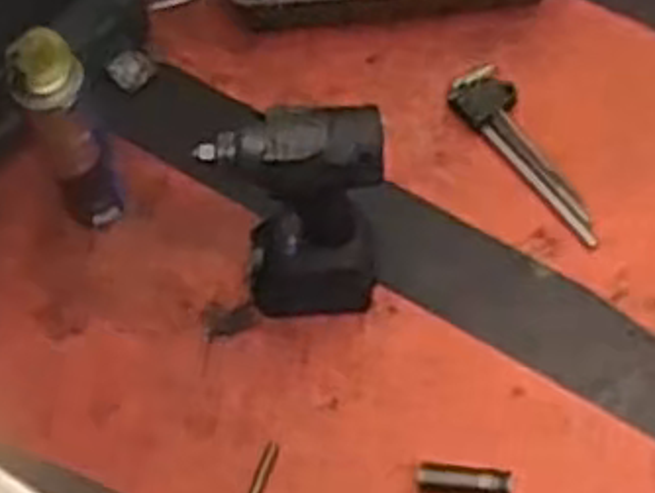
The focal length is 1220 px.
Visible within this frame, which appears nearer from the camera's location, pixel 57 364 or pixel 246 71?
pixel 57 364

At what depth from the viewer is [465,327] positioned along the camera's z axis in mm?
1147

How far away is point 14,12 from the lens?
1.215 meters

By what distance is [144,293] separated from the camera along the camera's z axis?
1162mm

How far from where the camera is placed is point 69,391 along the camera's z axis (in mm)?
1099

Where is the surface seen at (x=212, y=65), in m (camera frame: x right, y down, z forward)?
(-0.122, -0.192, 1.310)

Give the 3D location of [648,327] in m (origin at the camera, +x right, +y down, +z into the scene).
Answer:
(0.296, 0.074, 1.125)

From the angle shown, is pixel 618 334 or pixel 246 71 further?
pixel 246 71

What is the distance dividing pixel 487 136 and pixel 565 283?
0.586ft

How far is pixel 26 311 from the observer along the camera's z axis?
1.143 meters

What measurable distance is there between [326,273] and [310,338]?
0.074 m

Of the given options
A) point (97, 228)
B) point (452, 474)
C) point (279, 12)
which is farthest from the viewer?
point (279, 12)

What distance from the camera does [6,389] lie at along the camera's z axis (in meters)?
1.091

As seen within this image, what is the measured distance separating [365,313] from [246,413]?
147 mm

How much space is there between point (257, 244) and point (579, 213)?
31.4cm

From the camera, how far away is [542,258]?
1.164 metres

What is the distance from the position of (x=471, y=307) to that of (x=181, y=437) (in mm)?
297

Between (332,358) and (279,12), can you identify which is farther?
(279,12)

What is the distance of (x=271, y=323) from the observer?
1142mm

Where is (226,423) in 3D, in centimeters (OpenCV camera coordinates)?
(-9.0, 15.7, 109.0)

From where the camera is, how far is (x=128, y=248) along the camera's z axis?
1189 mm

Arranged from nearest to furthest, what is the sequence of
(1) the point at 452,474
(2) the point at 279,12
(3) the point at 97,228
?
1. (1) the point at 452,474
2. (3) the point at 97,228
3. (2) the point at 279,12

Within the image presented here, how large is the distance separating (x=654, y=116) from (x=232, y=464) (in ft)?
1.771
